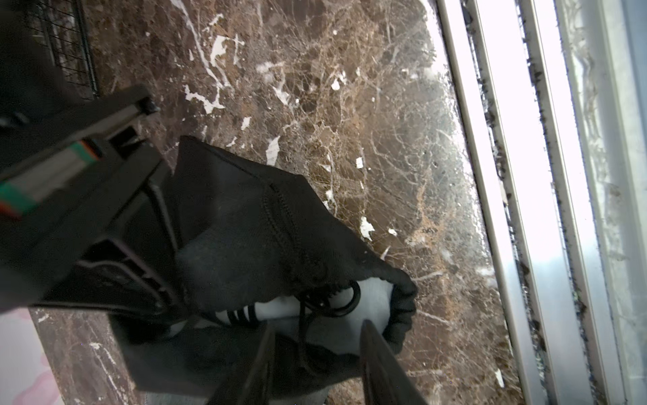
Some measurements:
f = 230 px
Q1. Work out how the tool tip must move in its own frame to touch the black drawstring pouch @ (268, 246). Answer in centimetres. Return JSON. Use signs: + is left and up and forward.
A1. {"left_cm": 2.4, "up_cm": 1.7, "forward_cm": 3.0}

